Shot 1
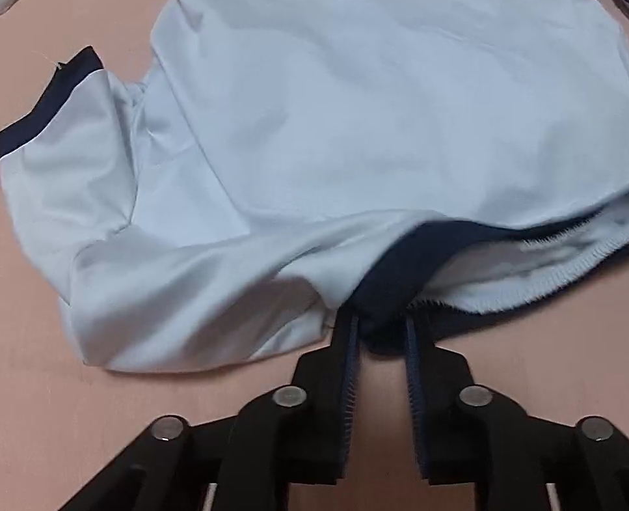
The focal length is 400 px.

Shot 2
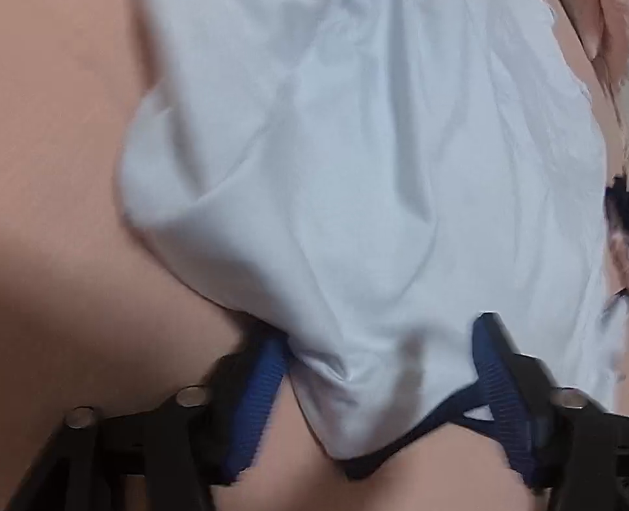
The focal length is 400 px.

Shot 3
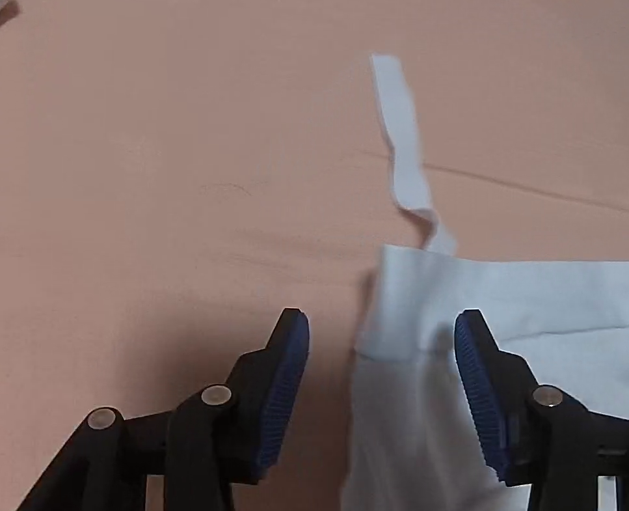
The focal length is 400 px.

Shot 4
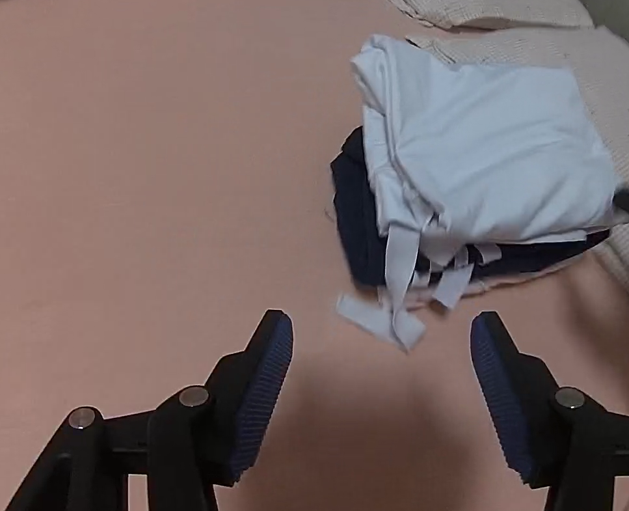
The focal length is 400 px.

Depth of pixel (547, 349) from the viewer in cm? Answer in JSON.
{"result_cm": 22.6}
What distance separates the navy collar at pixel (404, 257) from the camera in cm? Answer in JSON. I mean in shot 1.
{"result_cm": 11.4}
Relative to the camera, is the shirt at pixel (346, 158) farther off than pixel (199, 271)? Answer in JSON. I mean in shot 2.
{"result": true}
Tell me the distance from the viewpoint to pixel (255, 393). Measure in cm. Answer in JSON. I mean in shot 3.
{"result_cm": 8.2}
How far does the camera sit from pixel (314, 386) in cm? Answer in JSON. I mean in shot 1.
{"result_cm": 8.6}
